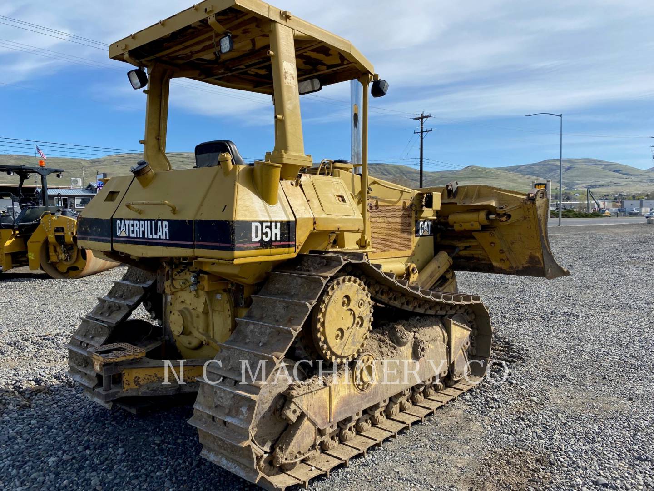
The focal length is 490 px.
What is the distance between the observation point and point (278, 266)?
4098 millimetres

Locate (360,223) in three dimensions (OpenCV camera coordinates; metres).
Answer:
(0.30, -0.20, 4.43)

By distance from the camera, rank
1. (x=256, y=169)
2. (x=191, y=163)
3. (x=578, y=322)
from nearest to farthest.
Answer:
(x=256, y=169)
(x=191, y=163)
(x=578, y=322)

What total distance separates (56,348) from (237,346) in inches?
189

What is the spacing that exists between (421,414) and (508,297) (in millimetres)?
6966

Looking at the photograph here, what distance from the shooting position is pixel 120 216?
4.22 m

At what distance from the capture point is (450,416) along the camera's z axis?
200 inches

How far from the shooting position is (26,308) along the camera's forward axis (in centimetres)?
981

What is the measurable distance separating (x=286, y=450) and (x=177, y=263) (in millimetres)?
1930

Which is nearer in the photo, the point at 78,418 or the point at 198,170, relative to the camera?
the point at 198,170

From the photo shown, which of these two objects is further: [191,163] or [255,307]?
[191,163]

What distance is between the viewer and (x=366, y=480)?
3.86 m

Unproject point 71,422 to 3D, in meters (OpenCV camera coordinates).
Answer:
(-2.50, 1.73, 4.81)

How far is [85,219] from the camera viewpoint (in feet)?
15.3

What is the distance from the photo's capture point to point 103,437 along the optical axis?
4520 mm

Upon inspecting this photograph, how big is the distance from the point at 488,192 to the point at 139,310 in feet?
22.3

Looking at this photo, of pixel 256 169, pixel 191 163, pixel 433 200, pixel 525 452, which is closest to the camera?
pixel 256 169

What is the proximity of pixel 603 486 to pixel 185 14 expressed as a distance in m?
4.84

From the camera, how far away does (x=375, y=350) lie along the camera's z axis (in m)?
4.65

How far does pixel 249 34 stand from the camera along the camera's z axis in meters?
4.08

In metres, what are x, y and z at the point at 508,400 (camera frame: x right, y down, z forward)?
(2.01, 1.72, 5.45)

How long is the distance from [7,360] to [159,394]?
3673 millimetres

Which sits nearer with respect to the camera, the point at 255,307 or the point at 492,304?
the point at 255,307
